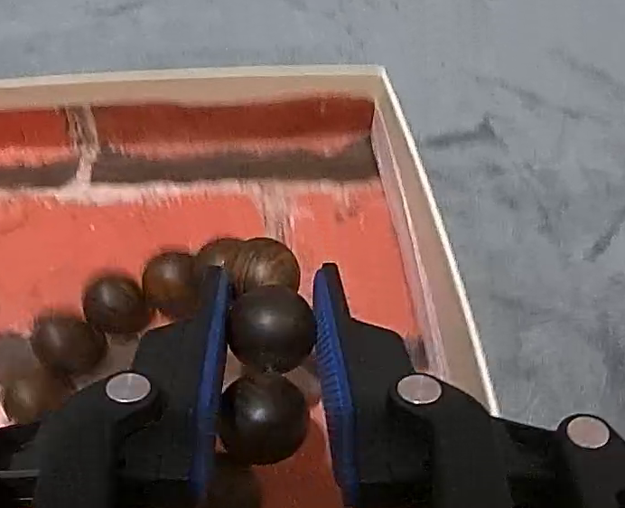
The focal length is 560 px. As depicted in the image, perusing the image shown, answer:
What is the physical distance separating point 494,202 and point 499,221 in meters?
0.010

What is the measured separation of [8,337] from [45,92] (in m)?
0.097

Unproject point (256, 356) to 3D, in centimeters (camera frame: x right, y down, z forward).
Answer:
(-1.1, 2.0, 10.8)

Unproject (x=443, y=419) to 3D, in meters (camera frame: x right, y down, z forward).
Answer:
(0.018, 0.024, 0.075)

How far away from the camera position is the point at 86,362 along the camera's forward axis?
0.144 meters

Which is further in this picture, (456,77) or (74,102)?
(456,77)

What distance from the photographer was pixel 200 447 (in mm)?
71

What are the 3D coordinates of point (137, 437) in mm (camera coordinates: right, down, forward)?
(-23, 26, 73)

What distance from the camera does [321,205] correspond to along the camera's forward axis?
205mm

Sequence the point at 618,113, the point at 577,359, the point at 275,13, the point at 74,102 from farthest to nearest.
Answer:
the point at 275,13 → the point at 618,113 → the point at 74,102 → the point at 577,359

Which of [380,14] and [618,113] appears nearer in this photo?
[618,113]

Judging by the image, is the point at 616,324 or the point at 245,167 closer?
the point at 616,324

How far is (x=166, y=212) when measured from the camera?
7.82 inches

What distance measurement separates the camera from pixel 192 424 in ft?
0.244

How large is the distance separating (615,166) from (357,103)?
0.127m

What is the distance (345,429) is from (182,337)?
3.3cm

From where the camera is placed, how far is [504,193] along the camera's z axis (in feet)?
0.715

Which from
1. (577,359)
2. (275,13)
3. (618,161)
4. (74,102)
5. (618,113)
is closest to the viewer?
(577,359)

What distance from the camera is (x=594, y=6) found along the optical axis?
320mm

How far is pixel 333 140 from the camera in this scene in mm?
223

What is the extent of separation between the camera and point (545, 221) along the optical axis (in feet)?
0.691

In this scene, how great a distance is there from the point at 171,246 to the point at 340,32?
159mm

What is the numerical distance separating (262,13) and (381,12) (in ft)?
0.228
